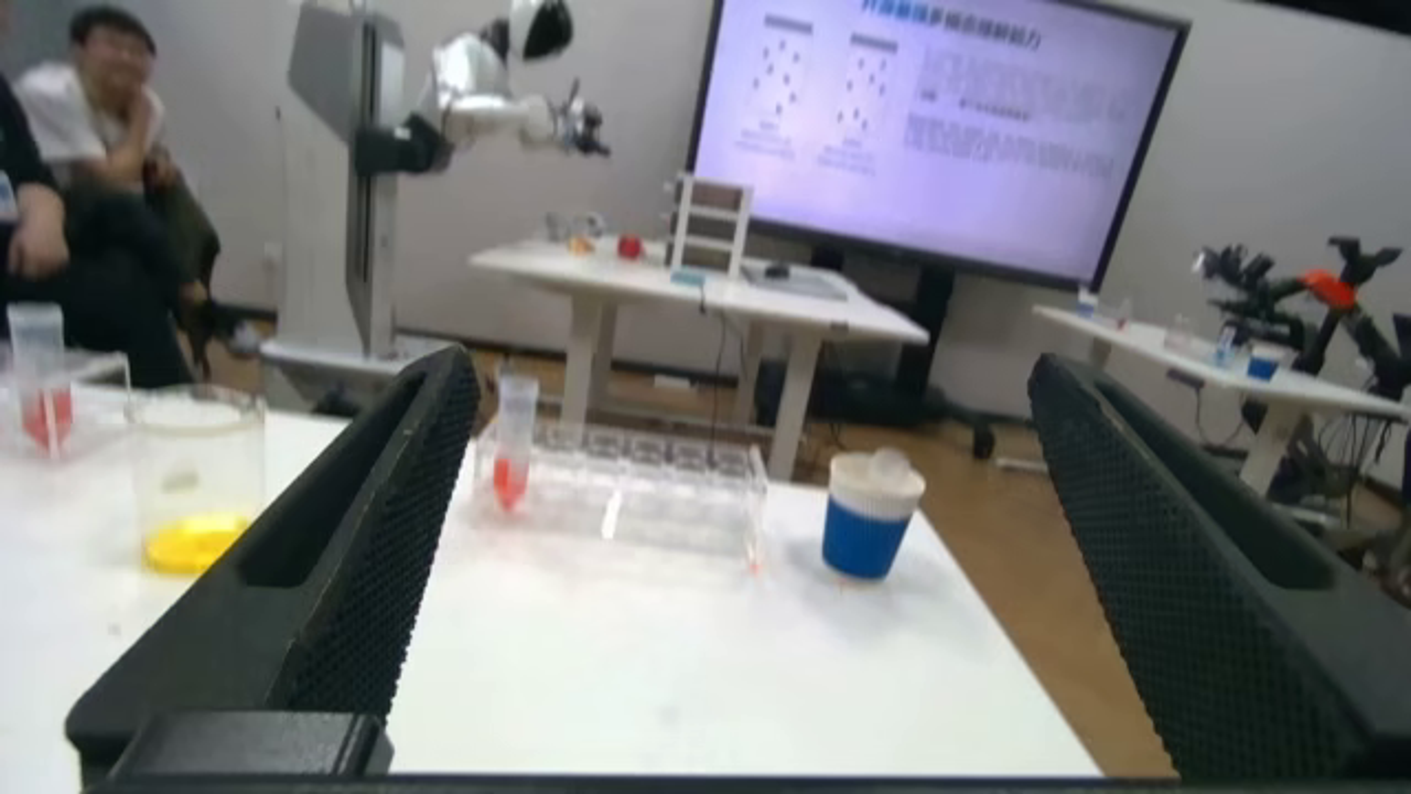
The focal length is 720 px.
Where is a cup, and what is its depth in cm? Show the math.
Pixel: (874, 484)
Opposite edges: (867, 579), (881, 450)
Apparent size = √((881 − 867)² + (579 − 450)²) = 130 px
True size ≈ 11.0 cm
Depth = focal length × true size / apparent size = 720 × 11.0 / 130 = 60.9 cm
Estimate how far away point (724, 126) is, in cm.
296.5
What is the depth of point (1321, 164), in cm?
322.6
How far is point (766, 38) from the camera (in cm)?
286.6
